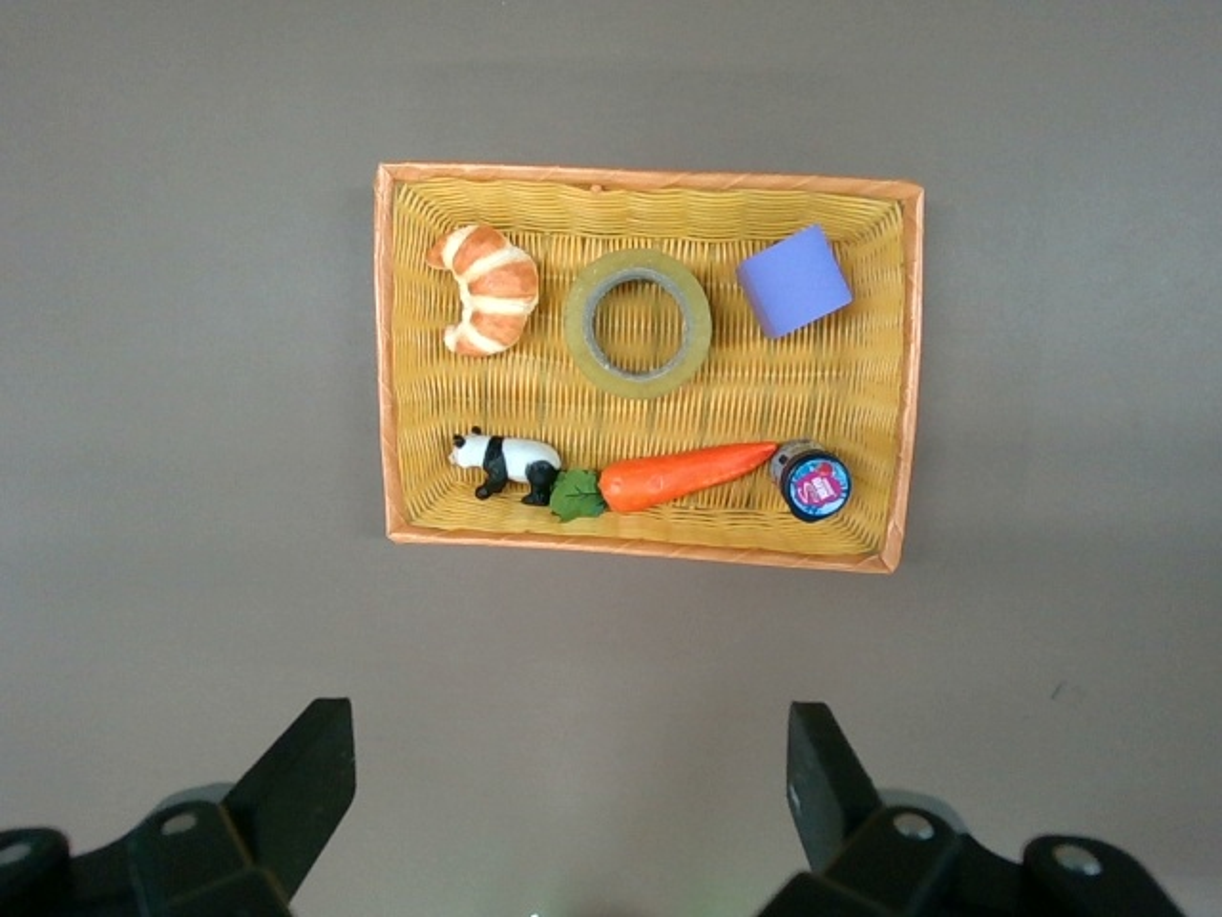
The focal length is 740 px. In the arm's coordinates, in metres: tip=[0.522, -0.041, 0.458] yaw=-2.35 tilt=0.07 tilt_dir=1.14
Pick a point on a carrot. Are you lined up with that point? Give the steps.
Carrot: pixel (634, 486)
Going straight down, the gripper lands at: (640, 483)
Error right in the picture ≈ -0.005 m
Error up in the picture ≈ -0.002 m
Picture right, in the arm's axes = (cos(yaw), sin(yaw)) = (cos(-2.35), sin(-2.35)) = (-0.703, -0.711)
Picture up, in the arm's axes = (-sin(yaw), cos(yaw)) = (0.711, -0.703)
Move = error right × picture right + error up × picture up = -0.005 × (-0.703, -0.711) + (-0.002) × (0.711, -0.703) = (0.002, 0.005) m
Target = tip + move = (0.522, -0.041) + (0.002, 0.005) = (0.524, -0.036) m
Length of the move = √(0.002² + 0.005²) = 0.005 m
Lined up (within 0.02 m)? 0.005 < 0.02, so yes
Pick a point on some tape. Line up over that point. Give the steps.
Tape: pixel (625, 266)
Going straight down, the gripper lands at: (640, 483)
Error right in the picture ≈ -0.007 m
Error up in the picture ≈ 0.166 m
Picture right, in the arm's axes = (cos(yaw), sin(yaw)) = (cos(-2.35), sin(-2.35)) = (-0.703, -0.711)
Picture up, in the arm's axes = (-sin(yaw), cos(yaw)) = (0.711, -0.703)
Move = error right × picture right + error up × picture up = -0.007 × (-0.703, -0.711) + 0.166 × (0.711, -0.703) = (0.123, -0.112) m
Target = tip + move = (0.522, -0.041) + (0.123, -0.112) = (0.645, -0.153) m
Length of the move = √(0.123² + (-0.112)²) = 0.166 m
Lined up already (within 0.02 m)? 0.166 ≥ 0.02, so no
